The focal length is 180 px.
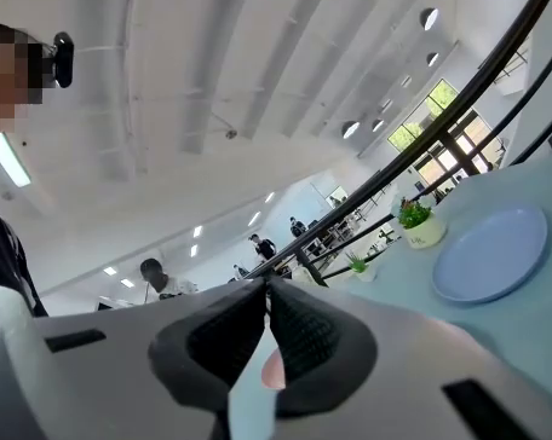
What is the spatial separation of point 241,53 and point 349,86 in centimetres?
333.7

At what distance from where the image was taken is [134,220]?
7.834 feet

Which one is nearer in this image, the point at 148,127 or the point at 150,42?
the point at 150,42

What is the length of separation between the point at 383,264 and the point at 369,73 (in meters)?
5.691

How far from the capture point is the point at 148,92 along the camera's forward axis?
66.56 inches

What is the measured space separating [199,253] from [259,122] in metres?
4.573

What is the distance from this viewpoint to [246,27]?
1.725 metres

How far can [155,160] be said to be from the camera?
2.658m

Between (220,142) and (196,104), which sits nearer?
(196,104)

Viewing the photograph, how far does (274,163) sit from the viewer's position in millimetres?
4189

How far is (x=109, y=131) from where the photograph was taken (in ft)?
5.448

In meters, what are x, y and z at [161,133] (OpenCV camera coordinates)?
(-1.787, -1.298, 2.344)

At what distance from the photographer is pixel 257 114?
3.525 m

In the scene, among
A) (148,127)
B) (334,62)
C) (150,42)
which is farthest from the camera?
(334,62)

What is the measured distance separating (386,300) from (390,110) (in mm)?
6433

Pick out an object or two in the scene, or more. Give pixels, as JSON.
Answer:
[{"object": "blue plate", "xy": [489, 253]}]

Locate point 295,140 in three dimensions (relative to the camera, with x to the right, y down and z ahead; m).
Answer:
(0.586, -2.248, 4.889)

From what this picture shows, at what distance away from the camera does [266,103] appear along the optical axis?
3.289 meters
